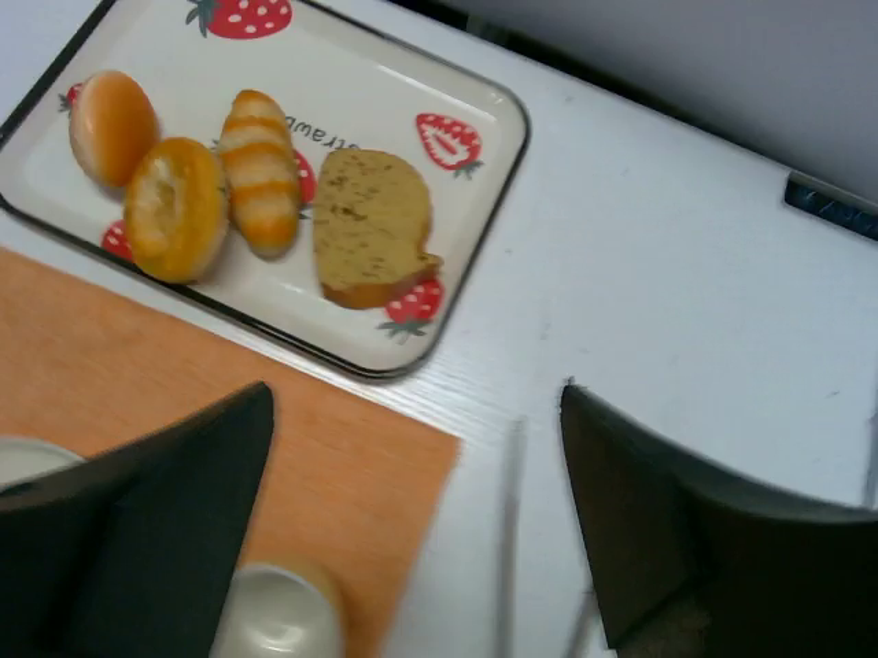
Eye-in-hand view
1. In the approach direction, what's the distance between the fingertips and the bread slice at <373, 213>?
approximately 23 cm
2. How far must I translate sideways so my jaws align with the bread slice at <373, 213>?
left: 4 cm
